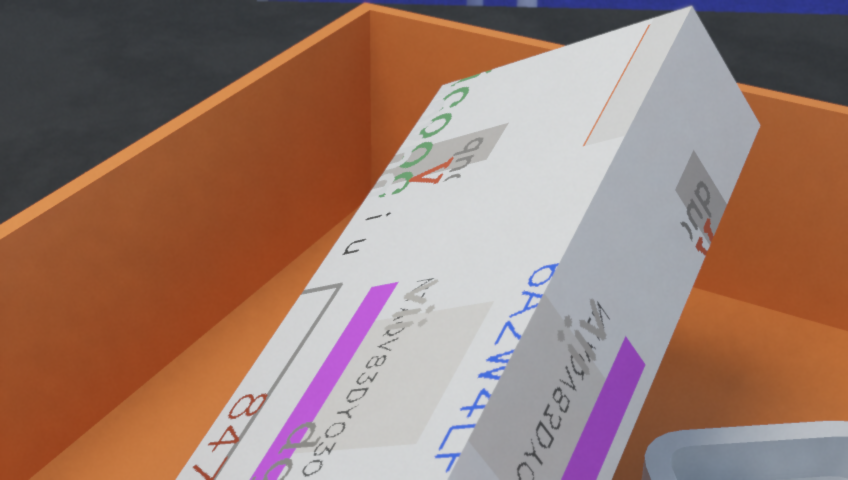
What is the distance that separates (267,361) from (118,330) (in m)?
0.07

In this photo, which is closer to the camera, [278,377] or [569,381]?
[569,381]

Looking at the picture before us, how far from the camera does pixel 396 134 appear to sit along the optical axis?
18.44 inches

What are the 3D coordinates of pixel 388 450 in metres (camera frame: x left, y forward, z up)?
(0.007, 0.260, -0.041)

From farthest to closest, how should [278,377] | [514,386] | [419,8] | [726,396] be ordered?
1. [419,8]
2. [726,396]
3. [278,377]
4. [514,386]

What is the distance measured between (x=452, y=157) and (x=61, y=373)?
119mm

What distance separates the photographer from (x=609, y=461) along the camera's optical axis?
0.914 ft

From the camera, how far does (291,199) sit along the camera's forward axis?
1.432 feet

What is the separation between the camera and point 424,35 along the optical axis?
0.44 metres

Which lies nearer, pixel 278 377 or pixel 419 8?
pixel 278 377

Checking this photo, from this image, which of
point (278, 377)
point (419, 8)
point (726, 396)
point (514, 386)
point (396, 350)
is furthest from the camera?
point (419, 8)

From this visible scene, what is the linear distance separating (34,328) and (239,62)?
27.7cm

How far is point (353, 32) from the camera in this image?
444mm

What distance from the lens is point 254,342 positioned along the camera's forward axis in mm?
408

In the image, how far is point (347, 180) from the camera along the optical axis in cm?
46.7

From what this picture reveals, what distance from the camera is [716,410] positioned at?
38.2cm

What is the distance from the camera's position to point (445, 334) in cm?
28.1

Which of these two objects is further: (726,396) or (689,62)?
(726,396)

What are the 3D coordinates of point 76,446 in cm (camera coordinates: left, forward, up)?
(9.5, 36.5, -5.7)

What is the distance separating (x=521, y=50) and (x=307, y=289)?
131 mm

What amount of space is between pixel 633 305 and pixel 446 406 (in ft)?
0.19

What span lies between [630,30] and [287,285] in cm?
15.0

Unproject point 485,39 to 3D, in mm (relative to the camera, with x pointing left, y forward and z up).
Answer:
(-20, 433, 65)
